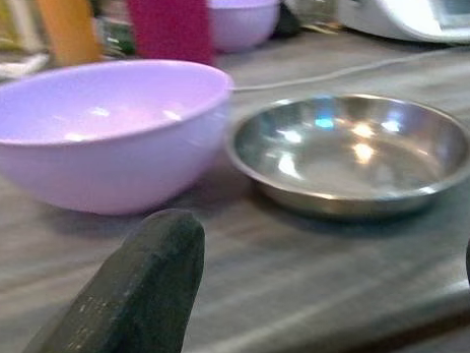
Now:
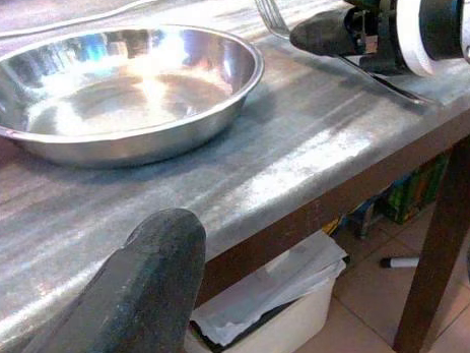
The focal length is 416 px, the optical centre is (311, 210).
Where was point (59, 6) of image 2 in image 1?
[284, 68]
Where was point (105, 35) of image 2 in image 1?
[335, 99]
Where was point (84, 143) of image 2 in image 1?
[314, 196]
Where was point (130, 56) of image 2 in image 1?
[351, 120]
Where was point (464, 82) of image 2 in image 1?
out of view
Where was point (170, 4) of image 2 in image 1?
[377, 73]
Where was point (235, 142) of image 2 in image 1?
[438, 217]
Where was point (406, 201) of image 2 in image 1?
out of view
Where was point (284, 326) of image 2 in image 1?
out of view
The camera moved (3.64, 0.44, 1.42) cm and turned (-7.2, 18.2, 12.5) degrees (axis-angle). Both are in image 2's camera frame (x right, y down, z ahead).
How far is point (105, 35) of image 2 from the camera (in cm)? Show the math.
Match in image 1: (335, 99)
Lens distortion: small
With the camera's turn undone = (335, 99) rotated by (7.2, -18.2, -12.5) degrees = (166, 47)
Shift in x = 166 - 105 = 61 px
Pixels from centre = 166 - 311 = -145 px
Depth = (focal length * move right - pixels from centre * move ahead) / shift = (416 * 3.64 - (-145) * 1.42) / 61 = (1514.24 - (-205.9)) / 61 = 1720.14 / 61 = 28.2 cm
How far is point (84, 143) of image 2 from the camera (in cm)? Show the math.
Match in image 1: (314, 196)
Lens distortion: small
With the camera's turn undone = (314, 196) rotated by (7.2, -18.2, -12.5) degrees = (168, 156)
Shift in x = 168 - 84 = 84 px
Pixels from centre = 168 - 311 = -143 px
Depth = (focal length * move right - pixels from centre * move ahead) / shift = (416 * 3.64 - (-143) * 1.42) / 84 = (1514.24 - (-203.06)) / 84 = 1717.3 / 84 = 20.4 cm
